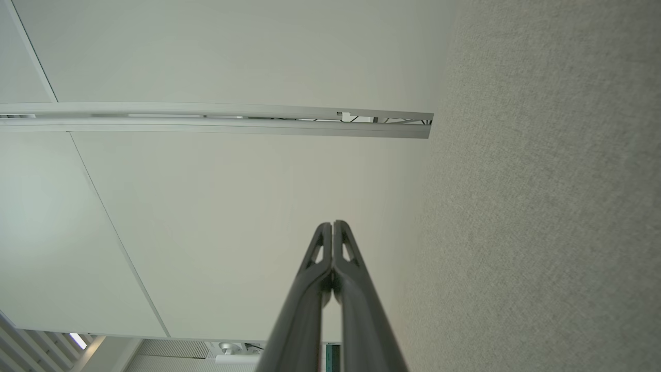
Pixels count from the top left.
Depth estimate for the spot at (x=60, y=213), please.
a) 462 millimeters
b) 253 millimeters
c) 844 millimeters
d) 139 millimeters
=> c
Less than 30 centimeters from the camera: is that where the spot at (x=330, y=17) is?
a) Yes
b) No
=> b
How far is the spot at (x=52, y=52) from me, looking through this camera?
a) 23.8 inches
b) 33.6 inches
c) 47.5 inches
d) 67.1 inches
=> a
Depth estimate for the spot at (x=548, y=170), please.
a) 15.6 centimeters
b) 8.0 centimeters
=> a
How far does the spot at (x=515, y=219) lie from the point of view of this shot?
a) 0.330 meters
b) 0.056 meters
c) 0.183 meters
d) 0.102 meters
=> c
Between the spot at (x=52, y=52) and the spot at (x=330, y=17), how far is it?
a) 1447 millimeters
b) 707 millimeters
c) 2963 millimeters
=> b
